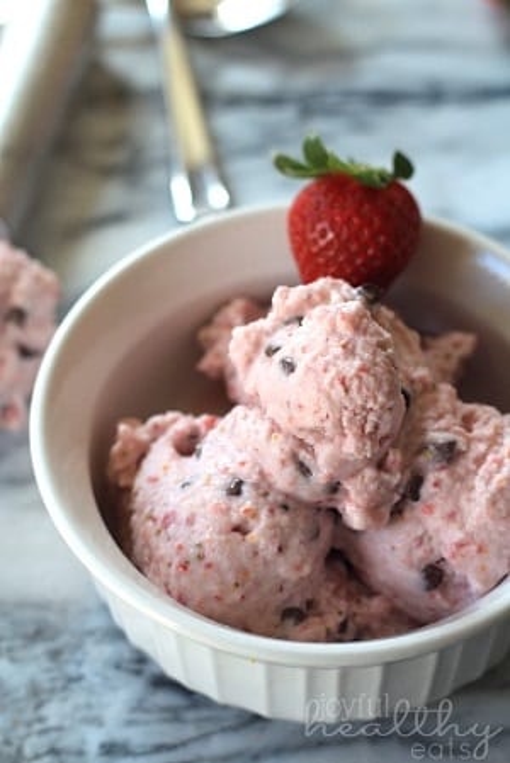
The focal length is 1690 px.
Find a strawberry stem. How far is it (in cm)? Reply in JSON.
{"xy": [337, 165], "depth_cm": 39.8}
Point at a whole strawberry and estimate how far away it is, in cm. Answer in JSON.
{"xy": [351, 216], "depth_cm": 39.5}
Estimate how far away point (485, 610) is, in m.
0.348
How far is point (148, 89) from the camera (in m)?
0.548
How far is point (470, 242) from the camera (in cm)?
41.4
